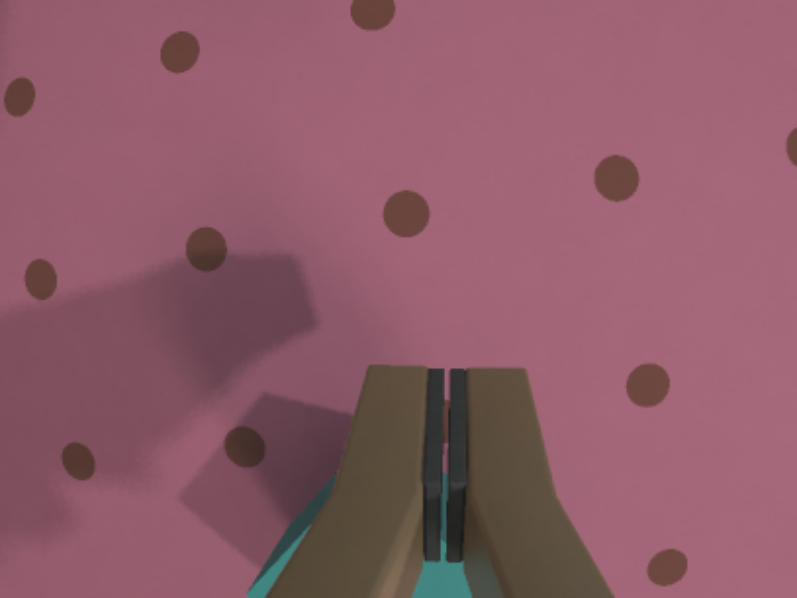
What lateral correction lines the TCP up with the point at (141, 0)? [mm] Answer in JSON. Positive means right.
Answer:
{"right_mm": -84}
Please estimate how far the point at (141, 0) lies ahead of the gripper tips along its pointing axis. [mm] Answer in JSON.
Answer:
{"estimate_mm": 101}
